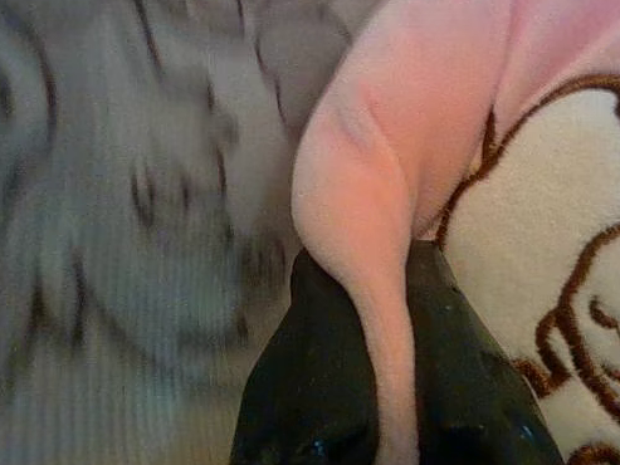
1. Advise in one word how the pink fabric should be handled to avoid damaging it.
Gently
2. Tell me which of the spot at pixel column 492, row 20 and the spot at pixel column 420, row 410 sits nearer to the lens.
The spot at pixel column 420, row 410
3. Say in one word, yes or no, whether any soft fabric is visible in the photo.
Yes
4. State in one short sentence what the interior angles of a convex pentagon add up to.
They add up to 540 degrees.
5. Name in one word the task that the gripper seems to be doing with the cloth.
Grasping
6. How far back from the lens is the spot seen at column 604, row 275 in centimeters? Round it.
About 8 cm
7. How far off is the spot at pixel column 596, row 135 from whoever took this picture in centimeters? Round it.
About 8 cm
